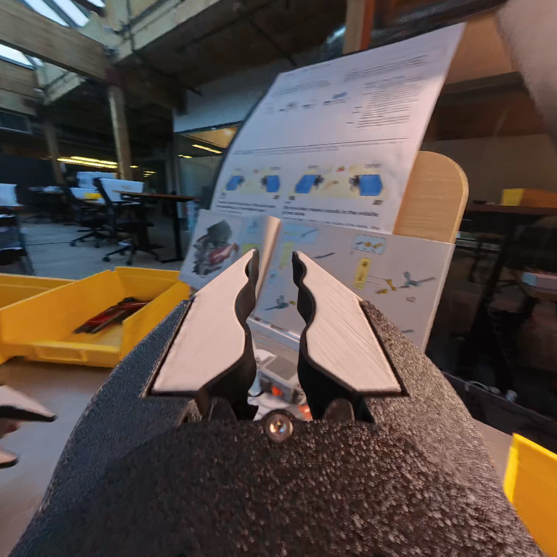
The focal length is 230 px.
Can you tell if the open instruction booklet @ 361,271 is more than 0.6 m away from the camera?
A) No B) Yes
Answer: A)
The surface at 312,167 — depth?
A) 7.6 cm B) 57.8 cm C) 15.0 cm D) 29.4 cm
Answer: D)
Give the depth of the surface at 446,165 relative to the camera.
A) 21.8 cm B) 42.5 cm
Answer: A)
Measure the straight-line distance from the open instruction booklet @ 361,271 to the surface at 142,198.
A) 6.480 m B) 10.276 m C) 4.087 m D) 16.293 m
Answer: C)
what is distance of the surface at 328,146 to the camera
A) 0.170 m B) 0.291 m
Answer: B)
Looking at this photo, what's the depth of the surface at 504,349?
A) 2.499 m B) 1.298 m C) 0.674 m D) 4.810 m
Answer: B)
